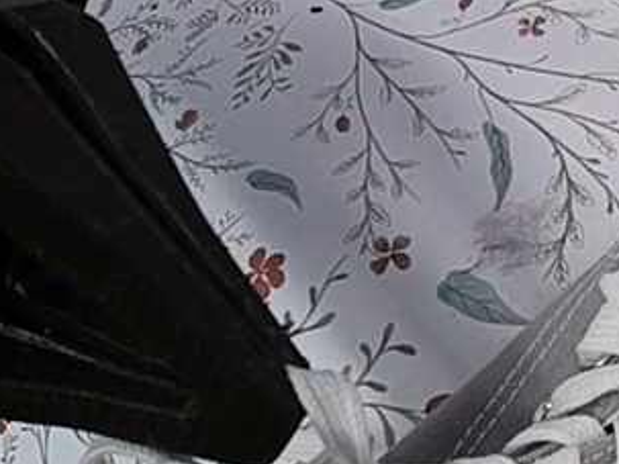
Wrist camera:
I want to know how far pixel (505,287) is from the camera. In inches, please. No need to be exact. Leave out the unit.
8
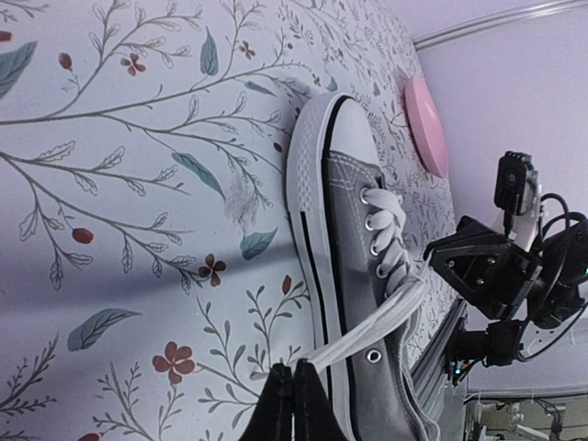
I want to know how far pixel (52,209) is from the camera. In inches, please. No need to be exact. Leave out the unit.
3
